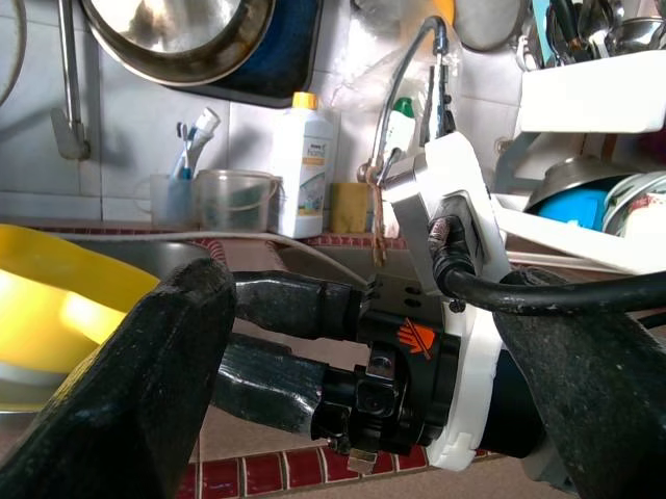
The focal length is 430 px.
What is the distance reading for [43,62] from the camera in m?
0.60

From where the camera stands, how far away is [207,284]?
8.6 cm

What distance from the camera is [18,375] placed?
0.19m

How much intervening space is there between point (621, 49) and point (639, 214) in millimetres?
237

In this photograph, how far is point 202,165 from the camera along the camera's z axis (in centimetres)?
70.2

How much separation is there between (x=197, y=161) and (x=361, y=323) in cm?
62.1

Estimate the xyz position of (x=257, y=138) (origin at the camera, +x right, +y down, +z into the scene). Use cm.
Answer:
(-13.5, -18.5, 72.1)

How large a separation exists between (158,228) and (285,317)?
52.2 cm

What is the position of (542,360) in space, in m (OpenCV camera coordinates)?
(0.040, 0.022, 0.079)

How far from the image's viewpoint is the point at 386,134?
75.5 cm

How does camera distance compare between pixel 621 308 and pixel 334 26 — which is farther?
pixel 334 26

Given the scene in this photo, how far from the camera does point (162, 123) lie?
668 mm

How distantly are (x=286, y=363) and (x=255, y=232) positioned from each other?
1.737 ft

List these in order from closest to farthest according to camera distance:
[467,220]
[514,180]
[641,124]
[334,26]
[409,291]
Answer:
1. [467,220]
2. [409,291]
3. [641,124]
4. [334,26]
5. [514,180]

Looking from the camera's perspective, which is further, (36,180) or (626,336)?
(36,180)

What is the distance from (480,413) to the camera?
0.426ft

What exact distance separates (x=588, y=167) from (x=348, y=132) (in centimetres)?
43.3

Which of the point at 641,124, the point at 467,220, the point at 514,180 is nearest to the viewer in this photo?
the point at 467,220

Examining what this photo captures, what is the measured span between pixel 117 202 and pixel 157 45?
0.25m

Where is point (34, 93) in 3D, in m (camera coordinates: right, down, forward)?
(-0.436, -0.221, 0.602)

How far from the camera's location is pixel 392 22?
731mm

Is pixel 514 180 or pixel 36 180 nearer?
pixel 36 180

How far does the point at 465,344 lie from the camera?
5.09 inches
